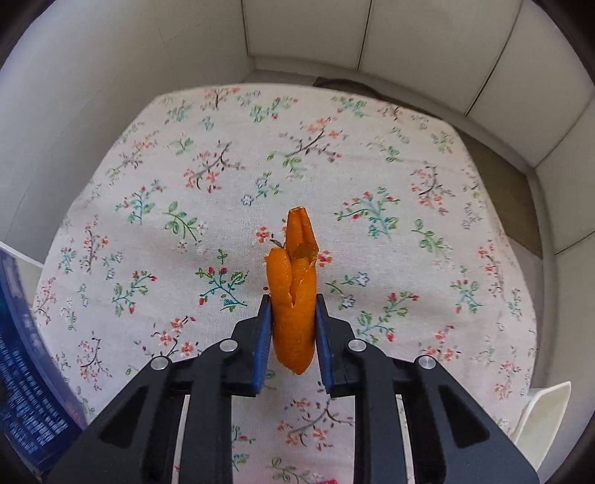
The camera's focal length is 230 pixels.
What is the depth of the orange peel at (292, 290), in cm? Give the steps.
Real size ≈ 2.2 cm
Opposite edges: (269, 289), (315, 291)
Size in the image = √((315 − 269)² + (291 − 289)²) = 46 px
Distance = focal length × real size ÷ size in the image = 230 × 2.2 ÷ 46 = 11.0 cm
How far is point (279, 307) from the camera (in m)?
0.104
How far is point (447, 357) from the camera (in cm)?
13.5
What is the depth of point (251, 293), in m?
0.155
